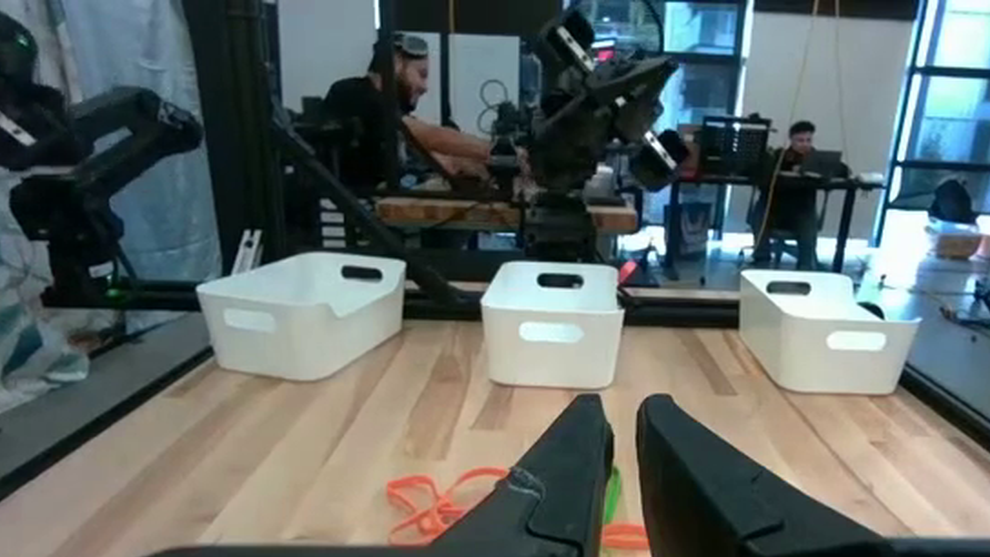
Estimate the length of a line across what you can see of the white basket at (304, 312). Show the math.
Actual size ≈ 19.7 cm
Opposite edges: (214, 344), (403, 289)
Size in pixels = √((403 − 214)² + (344 − 289)²) = 197 px
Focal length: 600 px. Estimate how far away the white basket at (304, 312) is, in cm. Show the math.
Depth = focal length × actual size / size in pixels = 600 × 19.7 / 197 = 60.0 cm
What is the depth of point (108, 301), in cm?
66.4
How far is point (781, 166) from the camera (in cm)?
343.6
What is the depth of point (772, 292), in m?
0.754
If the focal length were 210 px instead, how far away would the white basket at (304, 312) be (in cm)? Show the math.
Depth = focal length × actual size / size in pixels = 210 × 19.7 / 197 = 21.0 cm
